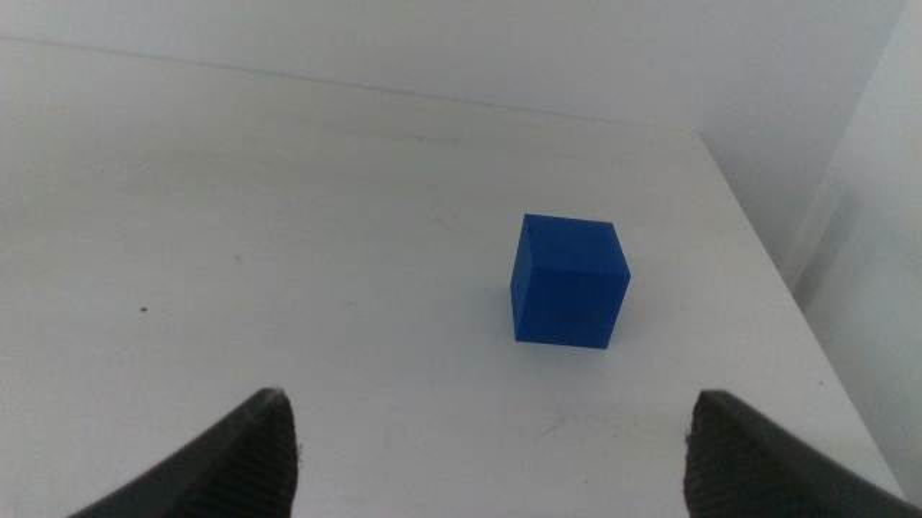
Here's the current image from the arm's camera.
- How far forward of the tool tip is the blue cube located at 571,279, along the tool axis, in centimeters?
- 20.7 cm
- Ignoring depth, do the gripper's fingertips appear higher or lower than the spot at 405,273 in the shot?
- Lower
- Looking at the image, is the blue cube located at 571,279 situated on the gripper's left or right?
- Right
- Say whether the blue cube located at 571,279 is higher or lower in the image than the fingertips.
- Higher
